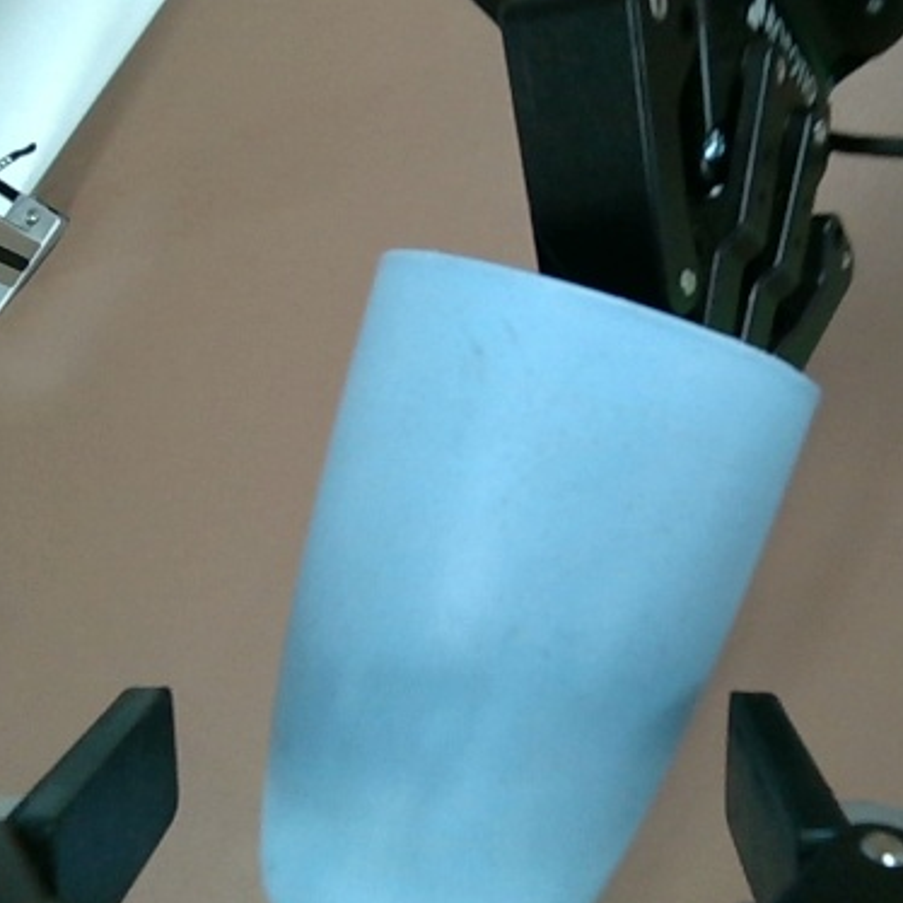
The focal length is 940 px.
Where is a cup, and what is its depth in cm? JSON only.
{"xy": [529, 604], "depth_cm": 16.0}
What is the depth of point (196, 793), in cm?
57.4
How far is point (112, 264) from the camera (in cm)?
64.0
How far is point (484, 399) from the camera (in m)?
0.16
